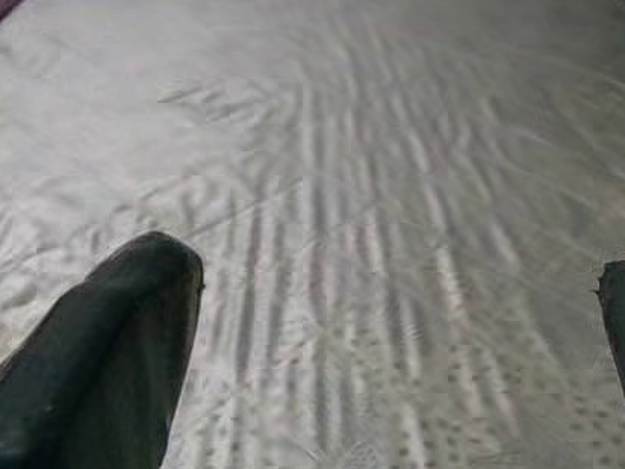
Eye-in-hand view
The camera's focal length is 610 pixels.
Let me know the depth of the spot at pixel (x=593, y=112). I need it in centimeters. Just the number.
90.2
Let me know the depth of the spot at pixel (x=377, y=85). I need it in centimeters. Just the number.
95.4
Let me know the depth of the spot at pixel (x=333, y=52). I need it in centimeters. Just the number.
104.7
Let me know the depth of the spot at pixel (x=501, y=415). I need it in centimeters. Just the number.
49.1
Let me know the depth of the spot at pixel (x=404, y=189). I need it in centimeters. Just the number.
73.9
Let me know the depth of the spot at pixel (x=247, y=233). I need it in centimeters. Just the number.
66.9
